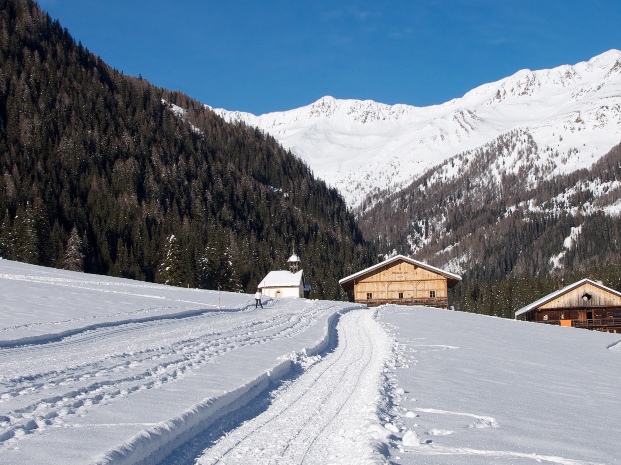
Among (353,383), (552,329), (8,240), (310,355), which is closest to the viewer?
(353,383)

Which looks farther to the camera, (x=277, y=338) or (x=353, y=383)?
(x=277, y=338)

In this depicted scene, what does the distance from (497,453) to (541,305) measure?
5273cm

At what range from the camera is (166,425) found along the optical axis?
8.20m

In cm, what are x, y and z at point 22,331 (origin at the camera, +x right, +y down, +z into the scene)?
(-806, 280, 1983)

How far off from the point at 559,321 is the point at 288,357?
47438mm

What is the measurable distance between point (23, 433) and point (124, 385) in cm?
373

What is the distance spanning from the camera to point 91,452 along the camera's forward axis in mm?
6923

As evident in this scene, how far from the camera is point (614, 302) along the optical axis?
54112mm

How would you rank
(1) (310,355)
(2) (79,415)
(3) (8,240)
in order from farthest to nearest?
(3) (8,240) → (1) (310,355) → (2) (79,415)

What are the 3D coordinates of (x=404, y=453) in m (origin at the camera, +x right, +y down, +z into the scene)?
(1.10, 2.51, 7.44)

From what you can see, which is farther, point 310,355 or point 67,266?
point 67,266

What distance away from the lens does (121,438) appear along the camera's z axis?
24.6ft

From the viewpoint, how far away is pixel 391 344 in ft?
68.2

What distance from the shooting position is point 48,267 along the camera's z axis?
5980cm

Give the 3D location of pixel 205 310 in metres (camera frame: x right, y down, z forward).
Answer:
(-4.96, 3.78, 32.82)

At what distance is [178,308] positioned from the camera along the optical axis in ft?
105

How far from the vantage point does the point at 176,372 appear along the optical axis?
43.4 feet

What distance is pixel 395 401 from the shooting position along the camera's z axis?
11.0 m

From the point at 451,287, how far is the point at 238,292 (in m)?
24.3

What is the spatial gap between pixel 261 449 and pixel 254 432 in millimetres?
903

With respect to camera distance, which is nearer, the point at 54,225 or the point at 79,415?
the point at 79,415

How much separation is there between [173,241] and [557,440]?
72521 millimetres
